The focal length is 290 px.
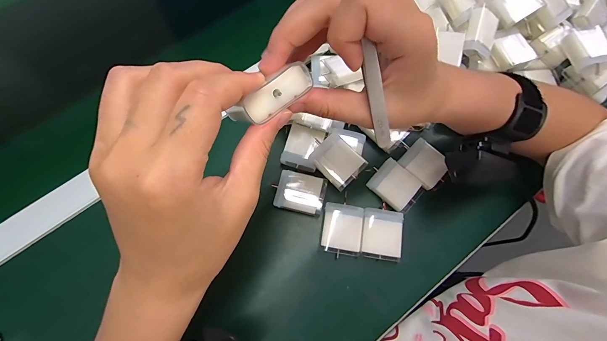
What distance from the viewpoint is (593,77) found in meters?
0.342

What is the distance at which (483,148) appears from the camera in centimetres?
26.0

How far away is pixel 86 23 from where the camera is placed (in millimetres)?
1627

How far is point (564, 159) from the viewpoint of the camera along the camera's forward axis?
10.67 inches

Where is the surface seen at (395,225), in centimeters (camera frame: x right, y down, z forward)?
(9.7, 5.8, 31.1)

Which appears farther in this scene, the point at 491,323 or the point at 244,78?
the point at 491,323

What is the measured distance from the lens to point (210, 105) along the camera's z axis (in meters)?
0.124

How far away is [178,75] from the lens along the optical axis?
13.0 centimetres

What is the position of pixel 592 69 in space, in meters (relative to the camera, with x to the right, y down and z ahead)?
(0.329, -0.115, 0.336)

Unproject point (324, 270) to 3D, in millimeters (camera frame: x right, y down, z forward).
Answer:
(23, 109, 319)

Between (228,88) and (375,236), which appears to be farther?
(375,236)

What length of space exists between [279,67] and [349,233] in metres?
0.199

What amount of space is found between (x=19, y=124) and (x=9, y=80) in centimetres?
22.1

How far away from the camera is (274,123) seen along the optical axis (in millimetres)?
161

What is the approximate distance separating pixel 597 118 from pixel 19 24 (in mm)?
2081

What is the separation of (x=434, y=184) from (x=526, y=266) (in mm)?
115

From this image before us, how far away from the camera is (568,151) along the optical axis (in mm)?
272

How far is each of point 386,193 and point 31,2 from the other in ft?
6.315

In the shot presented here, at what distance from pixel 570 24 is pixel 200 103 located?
0.466 m

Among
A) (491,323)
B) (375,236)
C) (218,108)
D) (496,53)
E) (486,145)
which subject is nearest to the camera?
(218,108)

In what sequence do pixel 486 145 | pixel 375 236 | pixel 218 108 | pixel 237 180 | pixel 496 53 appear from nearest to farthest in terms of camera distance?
1. pixel 218 108
2. pixel 237 180
3. pixel 486 145
4. pixel 375 236
5. pixel 496 53

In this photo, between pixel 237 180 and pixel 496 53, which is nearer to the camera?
pixel 237 180

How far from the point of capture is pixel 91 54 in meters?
1.699
